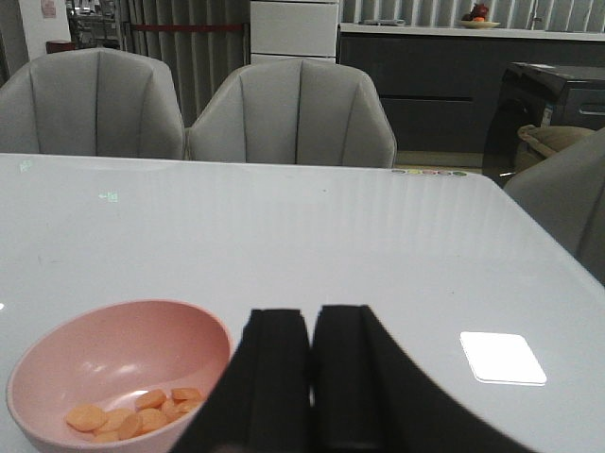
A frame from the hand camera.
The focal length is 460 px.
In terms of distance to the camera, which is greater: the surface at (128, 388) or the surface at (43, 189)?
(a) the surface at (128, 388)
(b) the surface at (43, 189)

(b)

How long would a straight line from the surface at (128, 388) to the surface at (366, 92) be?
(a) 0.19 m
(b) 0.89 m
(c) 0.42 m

(b)

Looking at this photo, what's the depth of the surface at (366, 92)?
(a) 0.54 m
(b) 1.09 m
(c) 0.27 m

(b)

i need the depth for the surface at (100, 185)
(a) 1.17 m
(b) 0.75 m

(b)

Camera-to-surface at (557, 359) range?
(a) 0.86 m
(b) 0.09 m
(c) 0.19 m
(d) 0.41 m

(d)

